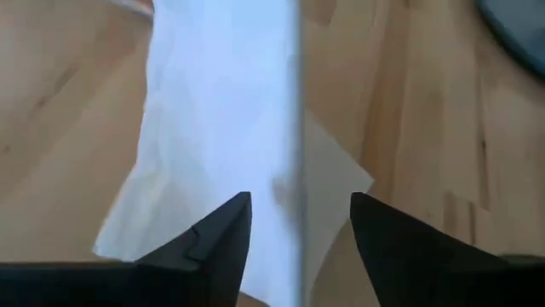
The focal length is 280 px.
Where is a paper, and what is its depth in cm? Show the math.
Location: (220, 141)
Edges: (143, 119), (365, 174)
Size in pixels = √((365 − 143)² + (174 − 119)²) = 229 px
Actual size ≈ 16.5 cm
Distance from the camera = focal length × actual size ÷ size in pixels = 280 × 16.5 ÷ 229 = 20.2 cm
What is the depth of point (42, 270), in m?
0.034
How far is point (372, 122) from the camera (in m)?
0.236
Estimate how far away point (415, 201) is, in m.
0.213
